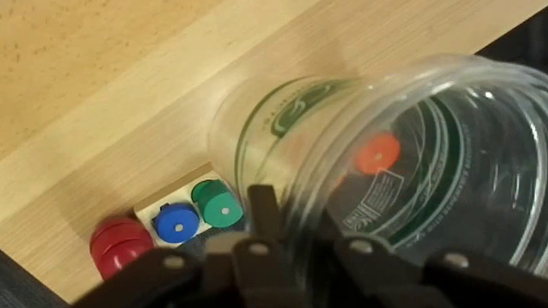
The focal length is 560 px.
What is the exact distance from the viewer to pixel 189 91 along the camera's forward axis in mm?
422

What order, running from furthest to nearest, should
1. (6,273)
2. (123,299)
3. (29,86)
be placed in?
(6,273), (29,86), (123,299)

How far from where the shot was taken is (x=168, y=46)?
1.307 ft

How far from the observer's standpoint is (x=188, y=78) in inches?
16.41

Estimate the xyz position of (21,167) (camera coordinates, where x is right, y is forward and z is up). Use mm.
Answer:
(-191, 402, -9)

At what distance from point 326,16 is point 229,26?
3.01 inches

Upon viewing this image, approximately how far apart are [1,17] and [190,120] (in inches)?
6.07

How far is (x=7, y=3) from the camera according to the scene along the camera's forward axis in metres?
0.343

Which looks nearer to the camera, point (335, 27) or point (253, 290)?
point (253, 290)

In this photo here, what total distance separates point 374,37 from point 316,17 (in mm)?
56

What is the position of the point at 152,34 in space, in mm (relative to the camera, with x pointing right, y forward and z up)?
(-86, 389, 84)

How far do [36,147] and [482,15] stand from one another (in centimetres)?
36.9

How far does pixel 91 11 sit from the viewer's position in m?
0.366

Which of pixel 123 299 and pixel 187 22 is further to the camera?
pixel 187 22

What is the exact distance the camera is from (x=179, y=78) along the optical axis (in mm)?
414

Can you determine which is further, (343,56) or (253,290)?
(343,56)

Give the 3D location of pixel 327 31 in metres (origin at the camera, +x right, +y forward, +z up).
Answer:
(0.039, 0.441, 0.092)

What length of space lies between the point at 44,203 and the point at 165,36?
6.49 inches

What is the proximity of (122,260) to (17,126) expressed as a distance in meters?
0.130

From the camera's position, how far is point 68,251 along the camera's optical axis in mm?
455

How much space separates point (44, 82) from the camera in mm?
376

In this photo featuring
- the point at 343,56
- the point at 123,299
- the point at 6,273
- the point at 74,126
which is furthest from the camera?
the point at 6,273

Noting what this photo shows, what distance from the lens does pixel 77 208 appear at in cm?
43.8
